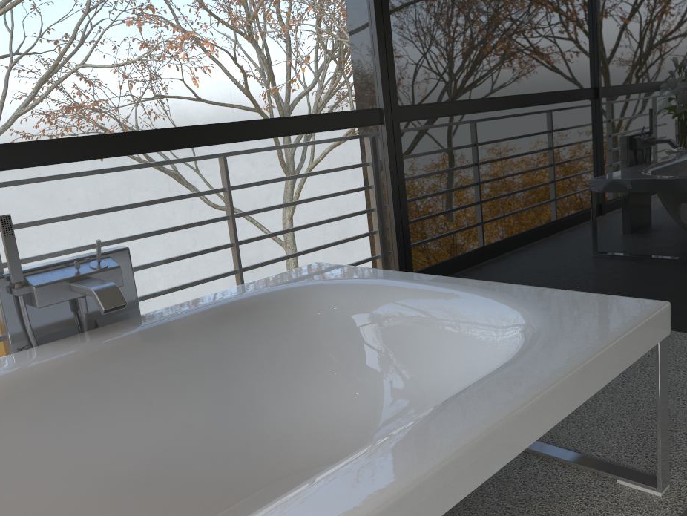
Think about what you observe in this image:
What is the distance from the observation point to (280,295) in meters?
2.21

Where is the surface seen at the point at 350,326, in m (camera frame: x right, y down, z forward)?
(0.02, 0.22, 2.15)

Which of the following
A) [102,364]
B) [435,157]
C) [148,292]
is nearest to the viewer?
[102,364]

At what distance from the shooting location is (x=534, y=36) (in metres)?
2.97

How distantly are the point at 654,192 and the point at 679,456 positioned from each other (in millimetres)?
1267

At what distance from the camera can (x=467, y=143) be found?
11.0ft

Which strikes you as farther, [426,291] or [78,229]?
[78,229]

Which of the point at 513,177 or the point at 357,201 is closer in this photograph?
the point at 513,177

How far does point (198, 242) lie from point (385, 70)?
1.74 meters

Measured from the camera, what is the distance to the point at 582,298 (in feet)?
5.72

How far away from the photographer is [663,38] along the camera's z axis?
2595 mm

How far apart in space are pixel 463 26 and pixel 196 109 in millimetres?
2067

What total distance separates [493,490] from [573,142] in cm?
174

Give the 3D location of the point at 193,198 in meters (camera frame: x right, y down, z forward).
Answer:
(-1.00, -0.40, 4.40)

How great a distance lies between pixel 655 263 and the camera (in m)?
2.81

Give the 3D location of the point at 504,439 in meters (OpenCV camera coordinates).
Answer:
(0.28, 0.31, 1.13)

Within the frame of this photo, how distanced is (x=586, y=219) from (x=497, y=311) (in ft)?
4.67

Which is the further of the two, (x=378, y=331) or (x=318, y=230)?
(x=318, y=230)

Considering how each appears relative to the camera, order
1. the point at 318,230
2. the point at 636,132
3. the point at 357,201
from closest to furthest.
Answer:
the point at 636,132 → the point at 318,230 → the point at 357,201

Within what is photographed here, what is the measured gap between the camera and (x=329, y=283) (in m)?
2.24

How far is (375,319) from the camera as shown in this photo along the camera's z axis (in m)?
2.11

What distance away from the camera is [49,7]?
3.95m

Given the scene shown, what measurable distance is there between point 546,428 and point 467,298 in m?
0.71
